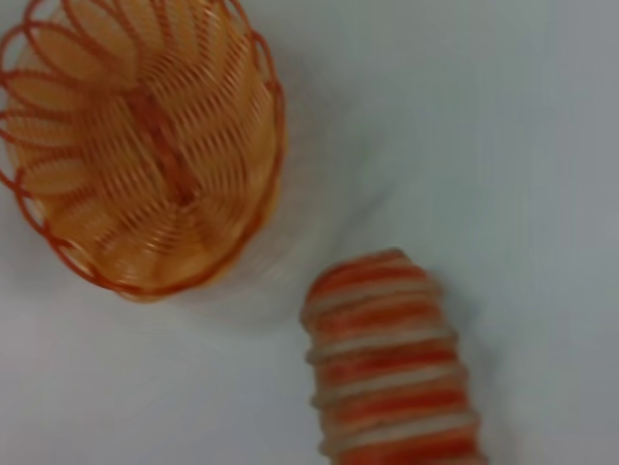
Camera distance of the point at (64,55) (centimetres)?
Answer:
Maybe 31.6 cm.
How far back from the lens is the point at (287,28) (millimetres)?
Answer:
Depth: 328 mm.
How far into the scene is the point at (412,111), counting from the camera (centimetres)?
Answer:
29.9 cm from the camera.
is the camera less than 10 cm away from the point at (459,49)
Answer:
no
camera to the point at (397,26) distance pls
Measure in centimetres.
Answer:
Roughly 31.6 cm.
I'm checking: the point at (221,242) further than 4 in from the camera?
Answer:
yes
